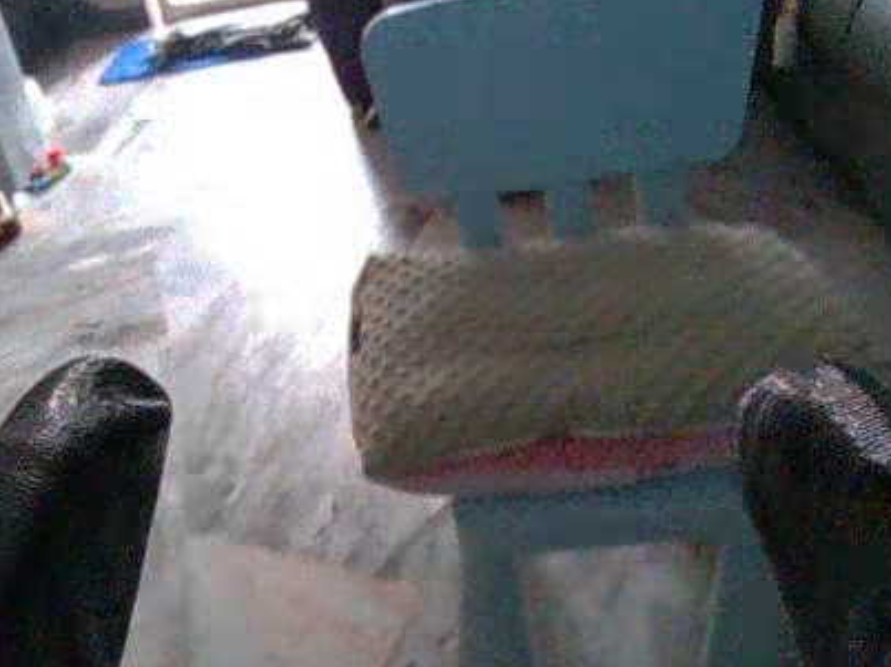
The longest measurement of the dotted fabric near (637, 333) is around 415mm.
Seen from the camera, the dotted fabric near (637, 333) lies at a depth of 762mm.
